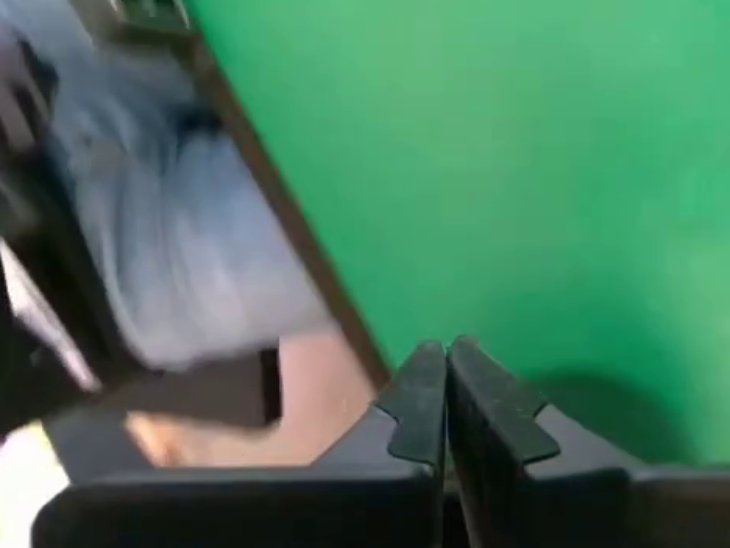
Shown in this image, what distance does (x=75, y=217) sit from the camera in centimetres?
46.6

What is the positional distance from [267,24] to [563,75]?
15.0 cm

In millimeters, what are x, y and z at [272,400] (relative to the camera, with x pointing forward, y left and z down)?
(634, 112, 156)

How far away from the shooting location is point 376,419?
6.9 centimetres

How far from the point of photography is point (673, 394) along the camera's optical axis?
0.712 ft

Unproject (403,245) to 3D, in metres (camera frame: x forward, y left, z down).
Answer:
(0.258, -0.020, -0.014)

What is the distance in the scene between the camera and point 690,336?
0.683ft

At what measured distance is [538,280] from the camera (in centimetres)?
23.1

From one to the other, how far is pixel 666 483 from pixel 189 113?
52.7 cm

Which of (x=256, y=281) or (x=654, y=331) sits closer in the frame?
(x=654, y=331)

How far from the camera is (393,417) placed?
0.226 feet

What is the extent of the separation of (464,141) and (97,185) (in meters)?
0.359

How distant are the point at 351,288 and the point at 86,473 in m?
1.638

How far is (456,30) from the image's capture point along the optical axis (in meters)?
0.220

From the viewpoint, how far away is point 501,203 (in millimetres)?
230

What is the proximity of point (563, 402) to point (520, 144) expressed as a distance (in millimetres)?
125

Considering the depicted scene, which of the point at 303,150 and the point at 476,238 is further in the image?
the point at 303,150

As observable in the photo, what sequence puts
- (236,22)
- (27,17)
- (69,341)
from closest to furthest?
(236,22) → (27,17) → (69,341)

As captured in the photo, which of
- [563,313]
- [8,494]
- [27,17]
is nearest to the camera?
[563,313]

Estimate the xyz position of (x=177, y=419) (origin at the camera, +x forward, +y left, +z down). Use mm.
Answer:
(704, 252, 196)

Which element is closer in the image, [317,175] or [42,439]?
[317,175]

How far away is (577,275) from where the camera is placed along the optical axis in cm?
22.3

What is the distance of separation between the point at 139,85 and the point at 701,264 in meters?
0.466
